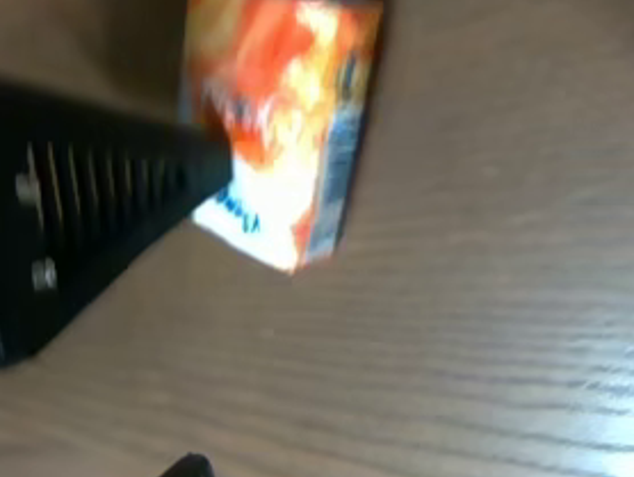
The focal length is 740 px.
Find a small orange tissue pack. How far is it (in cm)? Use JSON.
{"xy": [279, 35], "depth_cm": 18.6}
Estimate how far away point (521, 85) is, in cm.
18.5
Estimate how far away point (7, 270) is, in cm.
15.5
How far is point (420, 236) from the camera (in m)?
0.207
